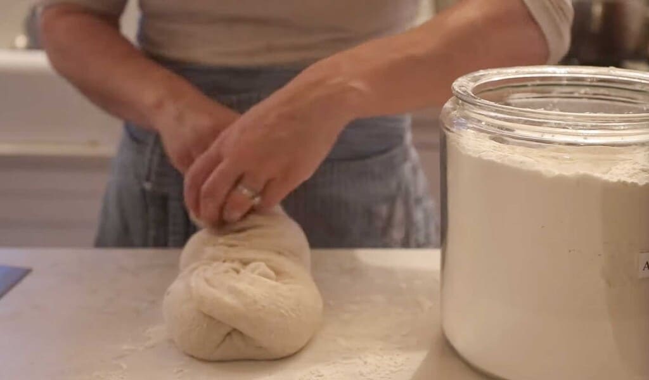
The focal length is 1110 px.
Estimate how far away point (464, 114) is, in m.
0.998
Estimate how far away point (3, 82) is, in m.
1.965
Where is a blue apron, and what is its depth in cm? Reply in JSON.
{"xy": [321, 206], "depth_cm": 139.2}
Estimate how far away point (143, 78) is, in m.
1.253
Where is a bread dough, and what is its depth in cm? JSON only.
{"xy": [244, 291], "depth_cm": 102.4}
